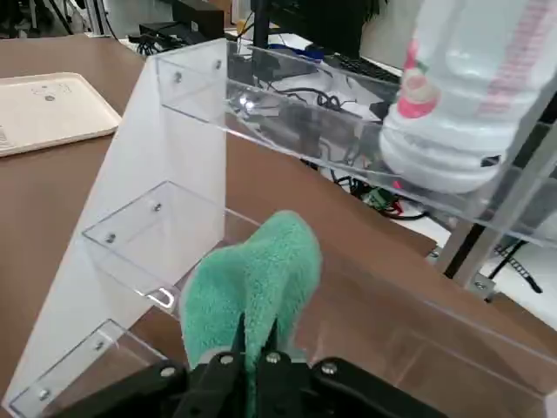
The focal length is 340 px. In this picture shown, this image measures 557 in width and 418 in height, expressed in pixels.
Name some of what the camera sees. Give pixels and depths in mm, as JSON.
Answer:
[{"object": "green cloth", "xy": [252, 271], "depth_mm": 147}]

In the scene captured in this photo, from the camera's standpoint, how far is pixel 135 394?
0.297 ft

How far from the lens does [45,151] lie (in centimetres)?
49.5

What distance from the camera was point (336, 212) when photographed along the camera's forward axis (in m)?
0.452

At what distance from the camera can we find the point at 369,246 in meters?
0.408

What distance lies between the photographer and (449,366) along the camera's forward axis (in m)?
0.302

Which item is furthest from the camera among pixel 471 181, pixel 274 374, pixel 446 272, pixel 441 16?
pixel 446 272

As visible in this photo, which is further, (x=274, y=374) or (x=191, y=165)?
(x=191, y=165)

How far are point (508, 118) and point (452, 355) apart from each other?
0.798 ft

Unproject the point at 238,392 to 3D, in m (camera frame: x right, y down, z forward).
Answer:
(-0.012, 0.055, 0.101)

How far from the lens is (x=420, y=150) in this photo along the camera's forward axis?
167 millimetres

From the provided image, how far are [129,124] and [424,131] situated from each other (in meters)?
0.175

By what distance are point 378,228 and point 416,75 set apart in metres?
0.295

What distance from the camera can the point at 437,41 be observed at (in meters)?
0.145

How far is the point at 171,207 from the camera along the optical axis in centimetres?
28.0

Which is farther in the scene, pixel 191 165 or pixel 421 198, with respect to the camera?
pixel 191 165

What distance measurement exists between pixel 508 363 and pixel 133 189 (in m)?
0.359

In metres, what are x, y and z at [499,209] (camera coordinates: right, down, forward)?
(0.111, -0.001, 0.169)
